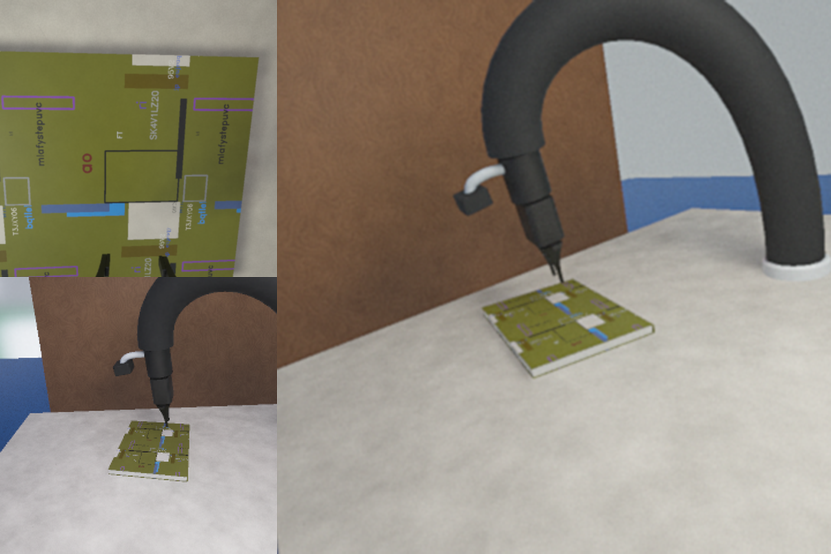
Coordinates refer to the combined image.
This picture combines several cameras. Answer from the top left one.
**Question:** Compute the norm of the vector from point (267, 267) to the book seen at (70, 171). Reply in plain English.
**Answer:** The real-world distance between point (267, 267) and the book seen at (70, 171) is approximately 176mm.

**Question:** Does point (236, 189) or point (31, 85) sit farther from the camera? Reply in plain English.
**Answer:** As for point (236, 189) and point (31, 85), the farther away is point (236, 189).

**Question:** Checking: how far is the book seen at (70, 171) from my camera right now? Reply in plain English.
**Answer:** The book seen at (70, 171) is at a depth of 174mm.

